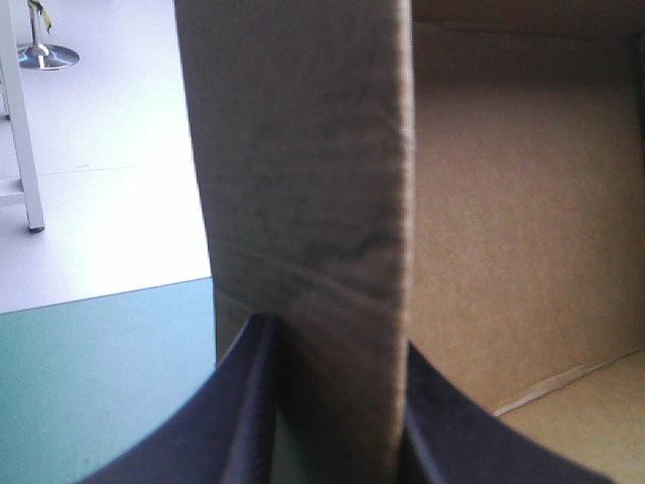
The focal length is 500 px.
Prompt: How far away does point (x=180, y=321) sit from the point where this was shot? Write numbers in words.
Response: fifty centimetres

Prompt: what is distance of point (x=469, y=438) to the camera
Write numbers in words.
Response: seven centimetres

Prompt: Next, the distance between point (x=392, y=382) and point (x=180, y=321). Write numbers in words.
Response: forty-six centimetres

Prompt: Distance between point (x=469, y=438) and point (x=107, y=344) please
Write numbers in words.
Response: forty-six centimetres

Prompt: Camera-to-point (x=38, y=356) range? Write numbers in words.
Response: forty-four centimetres

Prompt: So how far away from us is point (x=498, y=435) in this picture? Write numbers in words.
Response: seven centimetres

Prompt: Point (x=498, y=435) and point (x=38, y=356): distance? Write numbers in words.
Response: forty-seven centimetres

